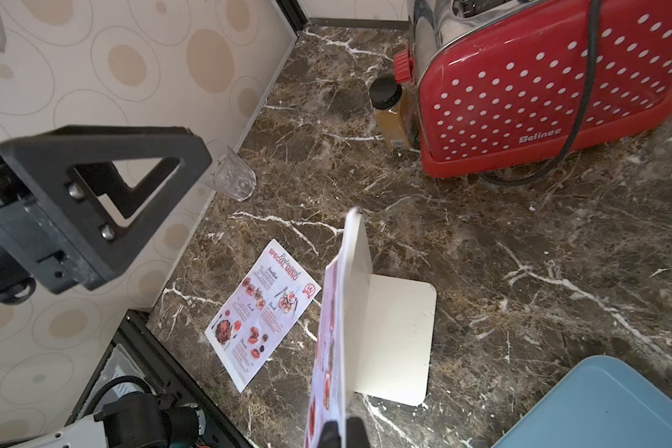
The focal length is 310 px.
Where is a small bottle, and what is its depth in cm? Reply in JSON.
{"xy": [391, 99], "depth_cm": 40.9}
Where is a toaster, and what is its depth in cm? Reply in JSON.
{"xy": [493, 61], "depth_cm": 28.3}
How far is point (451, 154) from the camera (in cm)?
40.5
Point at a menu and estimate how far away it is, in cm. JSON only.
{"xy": [250, 325], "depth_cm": 53.2}
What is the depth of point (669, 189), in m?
0.342
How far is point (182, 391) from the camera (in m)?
0.546
